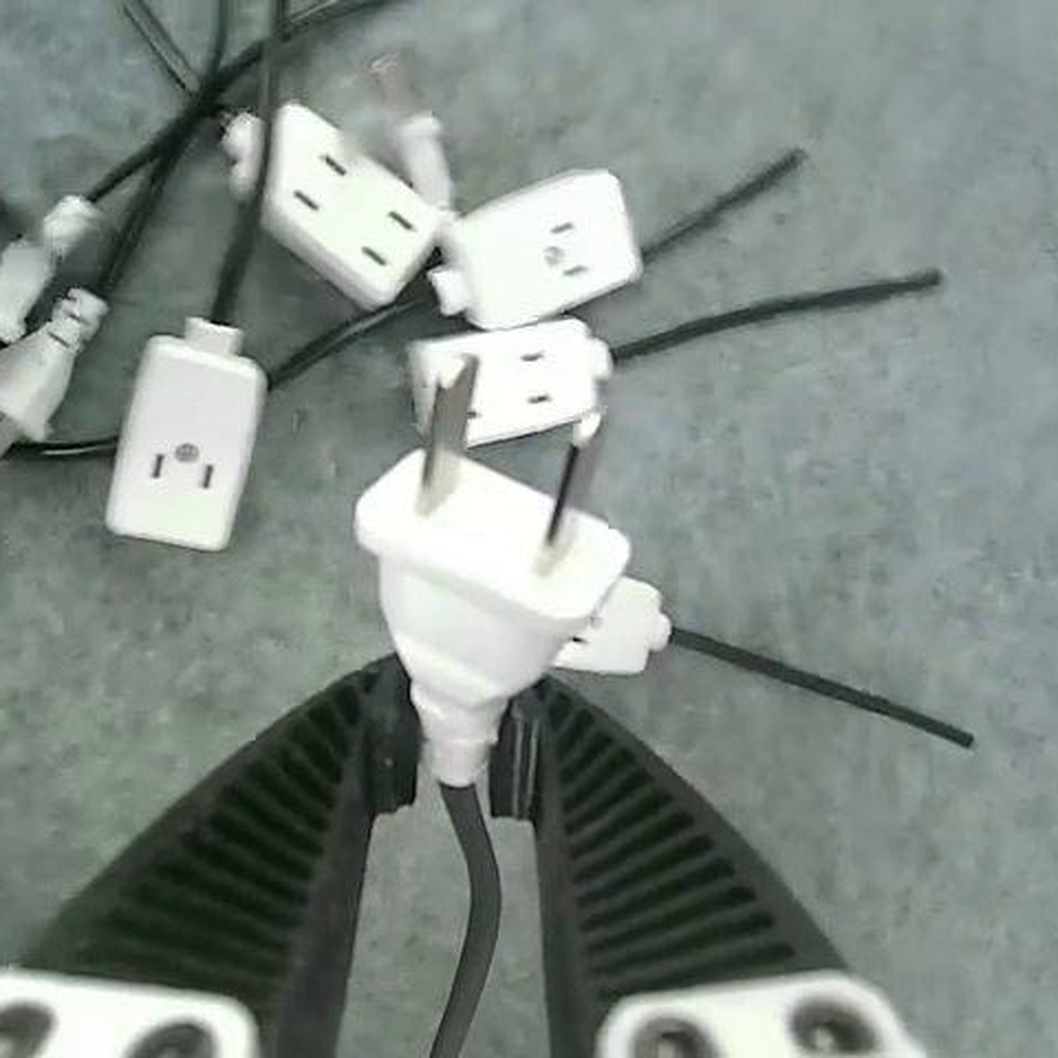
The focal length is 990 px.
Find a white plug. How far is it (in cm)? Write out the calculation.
Position in the image: (543, 373)
Endpoints: (504, 331), (522, 436)
Apparent span = sqrt((522 - 504)^2 + (436 - 331)^2) = 107 px
Physical span ≈ 3.0 cm
Depth = focal length * physical span / apparent span = 990 * 3.0 / 107 = 27.8 cm
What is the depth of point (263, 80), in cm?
26.0
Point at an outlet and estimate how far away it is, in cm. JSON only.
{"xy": [338, 208], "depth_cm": 26.1}
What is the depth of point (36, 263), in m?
0.239
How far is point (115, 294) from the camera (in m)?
0.261
